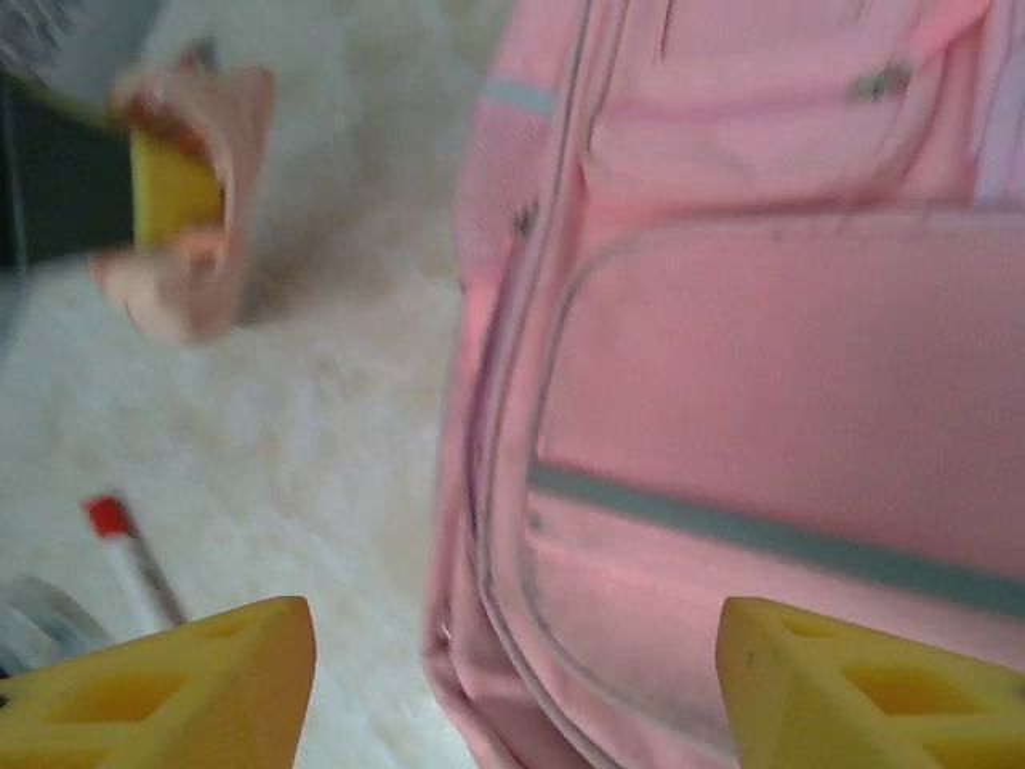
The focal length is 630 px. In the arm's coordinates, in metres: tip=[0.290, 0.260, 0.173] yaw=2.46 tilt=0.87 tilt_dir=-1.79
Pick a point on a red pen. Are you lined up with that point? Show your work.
Red pen: at (128, 555)
Spot straight below the gripper: (674, 610)
Gap right in the image ~ -0.341 m
Gap up in the image ~ 0.026 m
Image right, in the arm's axes = (cos(yaw), sin(yaw)) = (cos(2.46), sin(2.46)) = (-0.777, 0.630)
Image up, in the arm's axes = (-sin(yaw), cos(yaw)) = (-0.630, -0.777)
Move = gap right * image right + gap up * image up = -0.341 * (-0.777, 0.630) + 0.026 * (-0.630, -0.777) = (0.249, -0.235) m
New position = tip + move = (0.290, 0.260) + (0.249, -0.235) = (0.539, 0.025) m
Length of the move = sqrt(0.249**2 + (-0.235)**2) = 0.342 m
Lined up (within 0.02 m)? 0.342 >= 0.02, so no
